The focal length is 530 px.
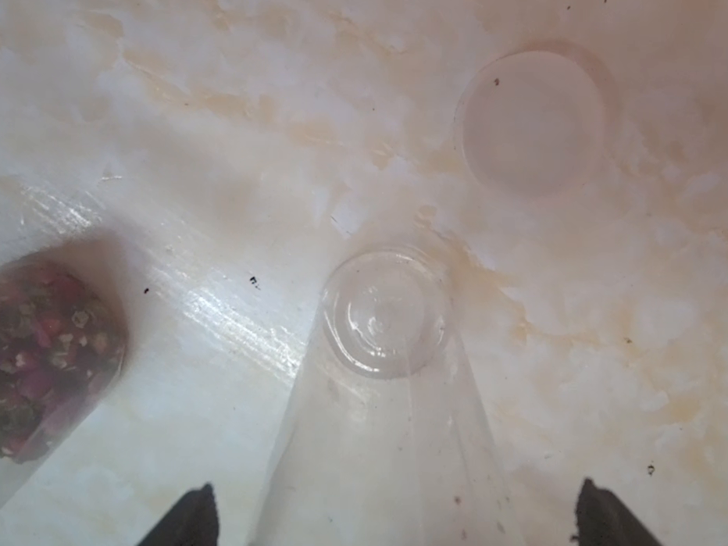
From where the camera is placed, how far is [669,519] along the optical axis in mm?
247

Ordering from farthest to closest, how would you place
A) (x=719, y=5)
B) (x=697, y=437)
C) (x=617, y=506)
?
(x=697, y=437)
(x=719, y=5)
(x=617, y=506)

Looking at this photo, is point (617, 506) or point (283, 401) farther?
point (283, 401)

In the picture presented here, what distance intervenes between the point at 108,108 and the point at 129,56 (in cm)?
2.0

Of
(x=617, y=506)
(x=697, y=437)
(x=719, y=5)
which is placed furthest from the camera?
(x=697, y=437)

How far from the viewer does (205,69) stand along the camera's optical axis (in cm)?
19.6

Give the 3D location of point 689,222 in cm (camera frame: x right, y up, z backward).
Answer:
(13.5, 2.0, -20.8)

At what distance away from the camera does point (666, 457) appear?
0.783 feet

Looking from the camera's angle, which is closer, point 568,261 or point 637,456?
point 568,261

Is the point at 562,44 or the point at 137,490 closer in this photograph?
the point at 562,44

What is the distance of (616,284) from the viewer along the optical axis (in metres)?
0.216

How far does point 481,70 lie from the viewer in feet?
0.634

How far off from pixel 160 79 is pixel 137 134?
0.022 m

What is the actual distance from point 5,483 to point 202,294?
0.276 ft

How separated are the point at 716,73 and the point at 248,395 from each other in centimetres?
22.6

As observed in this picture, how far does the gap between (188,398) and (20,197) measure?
0.100 m

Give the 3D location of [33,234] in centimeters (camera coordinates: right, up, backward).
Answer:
(-13.0, 1.5, -21.6)

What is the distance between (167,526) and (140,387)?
0.157 m

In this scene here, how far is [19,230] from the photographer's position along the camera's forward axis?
0.215 meters

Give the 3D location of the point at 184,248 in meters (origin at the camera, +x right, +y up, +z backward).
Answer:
(-0.071, 0.011, -0.216)

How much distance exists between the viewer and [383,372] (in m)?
0.227

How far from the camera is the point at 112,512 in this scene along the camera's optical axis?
0.251 m

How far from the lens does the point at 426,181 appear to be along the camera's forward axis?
206mm
